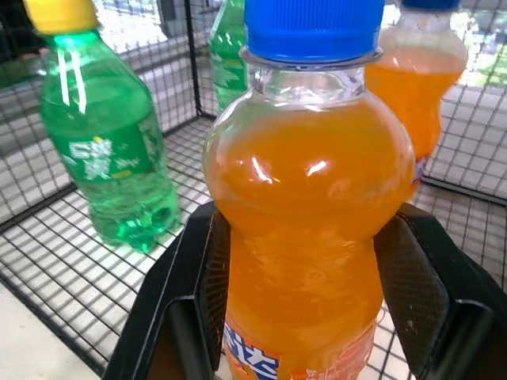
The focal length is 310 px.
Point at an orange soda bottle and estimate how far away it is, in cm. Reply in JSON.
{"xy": [309, 160], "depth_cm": 6.8}
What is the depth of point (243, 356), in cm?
11.5
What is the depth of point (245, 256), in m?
0.089
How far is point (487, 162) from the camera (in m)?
0.313
